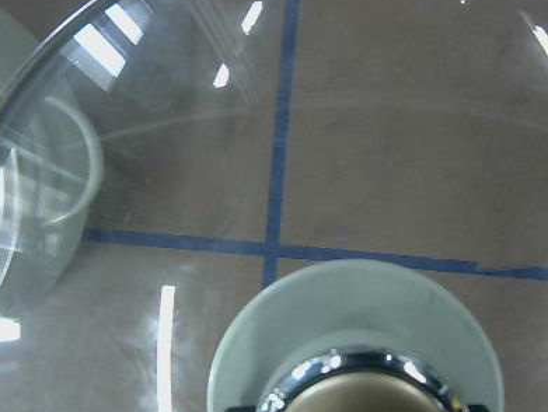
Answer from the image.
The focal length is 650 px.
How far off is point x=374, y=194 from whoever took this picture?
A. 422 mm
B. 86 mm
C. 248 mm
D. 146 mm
A
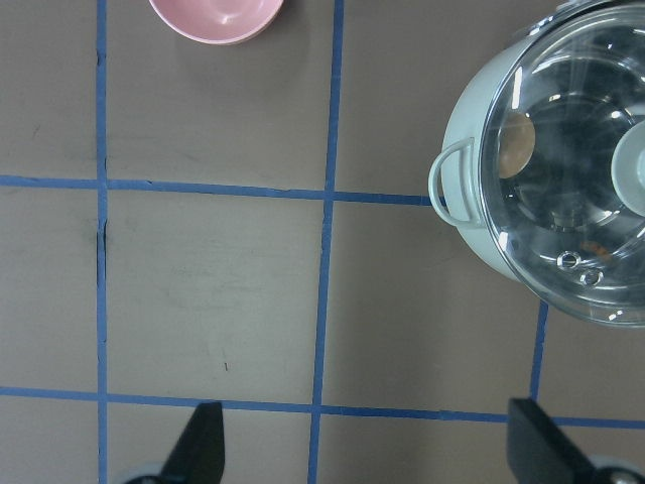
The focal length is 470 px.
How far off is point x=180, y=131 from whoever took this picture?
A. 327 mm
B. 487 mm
B
